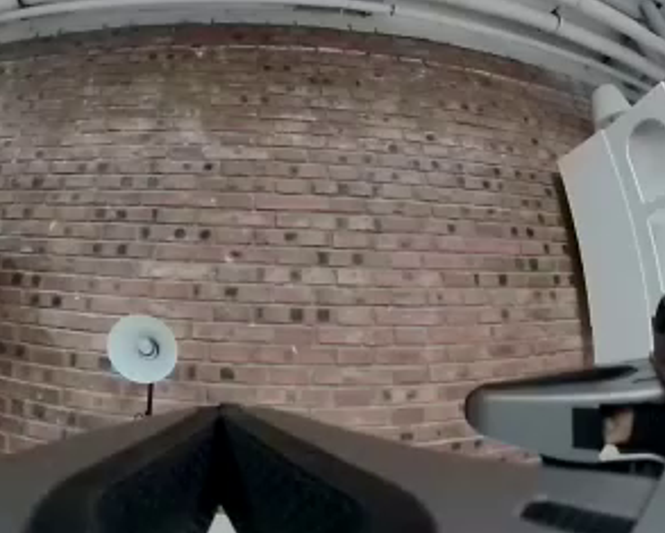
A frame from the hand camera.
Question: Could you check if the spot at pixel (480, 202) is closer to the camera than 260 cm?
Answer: Yes.

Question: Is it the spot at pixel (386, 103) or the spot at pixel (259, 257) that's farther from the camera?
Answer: The spot at pixel (386, 103).

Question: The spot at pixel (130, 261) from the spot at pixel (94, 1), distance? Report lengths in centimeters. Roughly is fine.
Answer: 103 cm.

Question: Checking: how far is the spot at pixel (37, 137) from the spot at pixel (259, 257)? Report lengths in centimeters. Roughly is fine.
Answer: 94 cm.

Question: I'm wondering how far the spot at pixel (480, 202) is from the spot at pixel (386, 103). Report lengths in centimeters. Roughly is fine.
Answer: 51 cm.

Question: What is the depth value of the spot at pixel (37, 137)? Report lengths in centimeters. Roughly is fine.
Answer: 86 cm.

